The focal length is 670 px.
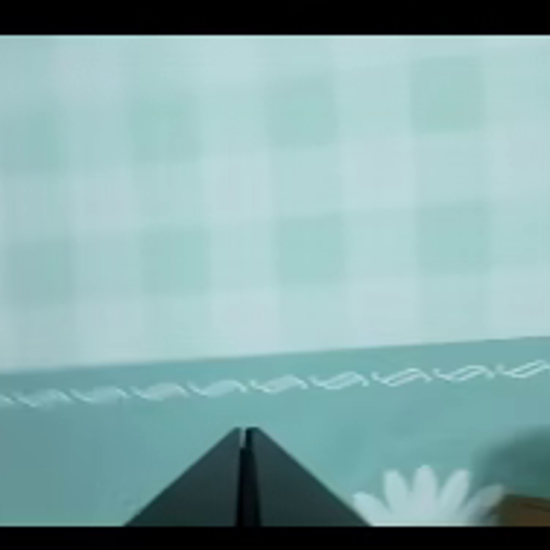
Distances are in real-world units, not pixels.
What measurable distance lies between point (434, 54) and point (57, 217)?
237 millimetres

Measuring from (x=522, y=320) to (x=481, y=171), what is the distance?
8.9cm

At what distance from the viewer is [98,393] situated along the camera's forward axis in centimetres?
40.1

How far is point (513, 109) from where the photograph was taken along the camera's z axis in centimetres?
39.2

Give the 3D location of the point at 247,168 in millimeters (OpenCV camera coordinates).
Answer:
(-16, -62, 395)

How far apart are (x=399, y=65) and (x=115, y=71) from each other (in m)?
0.16

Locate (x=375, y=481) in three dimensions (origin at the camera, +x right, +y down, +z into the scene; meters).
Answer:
(0.061, 0.125, 0.403)

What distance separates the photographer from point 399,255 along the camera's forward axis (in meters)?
0.40

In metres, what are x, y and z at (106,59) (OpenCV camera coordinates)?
(-0.098, -0.125, 0.394)

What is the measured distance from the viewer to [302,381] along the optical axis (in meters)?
0.40

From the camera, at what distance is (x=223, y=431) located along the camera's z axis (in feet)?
1.32

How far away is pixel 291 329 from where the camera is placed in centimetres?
39.8

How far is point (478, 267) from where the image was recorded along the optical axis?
0.40 meters

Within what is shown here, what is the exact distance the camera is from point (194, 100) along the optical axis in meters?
0.39

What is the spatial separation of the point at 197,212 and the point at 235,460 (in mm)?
248

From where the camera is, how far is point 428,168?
1.293 ft

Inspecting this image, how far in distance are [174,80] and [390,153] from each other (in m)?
0.13

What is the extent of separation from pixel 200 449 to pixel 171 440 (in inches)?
0.74
